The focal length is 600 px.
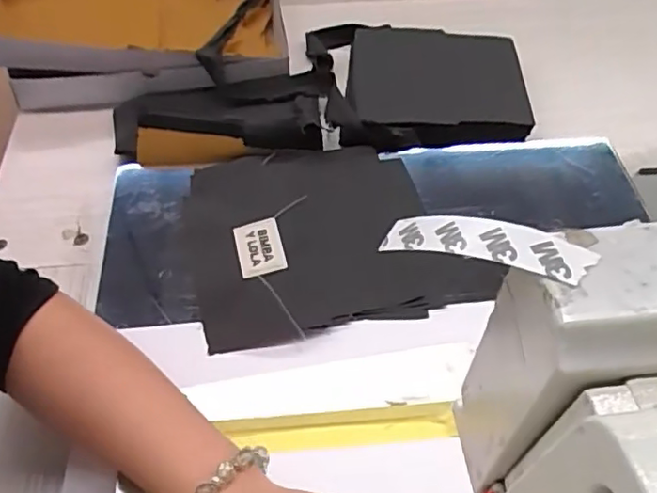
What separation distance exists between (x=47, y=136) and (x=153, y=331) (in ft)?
0.89

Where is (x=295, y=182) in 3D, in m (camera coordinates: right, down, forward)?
(-0.028, -0.055, 0.512)

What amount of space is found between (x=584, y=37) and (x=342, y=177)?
407 mm

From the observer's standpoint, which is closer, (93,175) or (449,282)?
(449,282)

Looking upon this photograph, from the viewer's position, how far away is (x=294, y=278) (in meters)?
0.46

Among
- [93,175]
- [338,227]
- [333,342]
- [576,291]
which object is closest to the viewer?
[576,291]

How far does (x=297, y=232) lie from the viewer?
475 millimetres

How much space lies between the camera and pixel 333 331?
439mm

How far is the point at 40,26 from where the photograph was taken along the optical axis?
674mm

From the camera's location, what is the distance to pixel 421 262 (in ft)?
1.52

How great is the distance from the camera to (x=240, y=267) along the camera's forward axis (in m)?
0.46

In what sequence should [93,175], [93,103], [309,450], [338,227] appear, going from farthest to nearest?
[93,103], [93,175], [338,227], [309,450]

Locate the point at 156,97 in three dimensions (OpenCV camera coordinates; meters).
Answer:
(-0.174, -0.150, 0.606)

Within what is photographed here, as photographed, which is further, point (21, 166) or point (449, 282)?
point (21, 166)

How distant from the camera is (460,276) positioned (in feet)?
1.51

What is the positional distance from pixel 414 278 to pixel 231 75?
0.30 metres

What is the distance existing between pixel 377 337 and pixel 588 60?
0.48 metres

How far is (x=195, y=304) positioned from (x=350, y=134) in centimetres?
22.2

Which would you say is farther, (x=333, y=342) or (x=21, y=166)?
(x=21, y=166)

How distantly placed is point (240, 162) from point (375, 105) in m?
0.25

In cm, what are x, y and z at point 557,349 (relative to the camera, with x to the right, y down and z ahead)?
(6.3, 2.8, 16.6)

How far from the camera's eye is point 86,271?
49.3 cm

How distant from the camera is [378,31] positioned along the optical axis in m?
0.67
